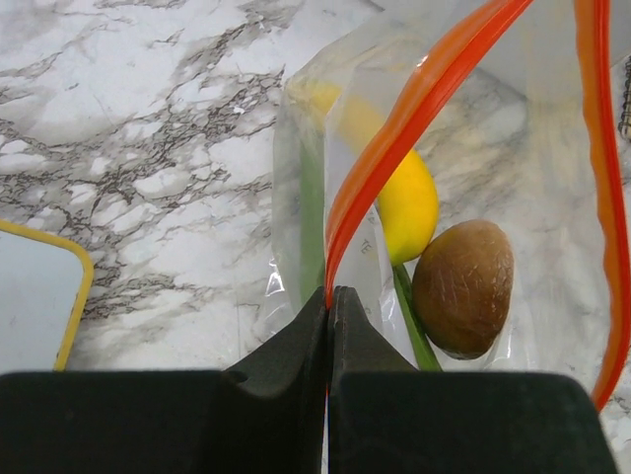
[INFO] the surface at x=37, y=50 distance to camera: 357 mm.
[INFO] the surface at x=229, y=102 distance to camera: 354 mm.
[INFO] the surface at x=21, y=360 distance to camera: 252 mm.
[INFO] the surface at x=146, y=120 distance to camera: 345 mm.
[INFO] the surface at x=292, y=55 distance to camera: 370 mm.
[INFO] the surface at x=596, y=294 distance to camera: 323 mm.
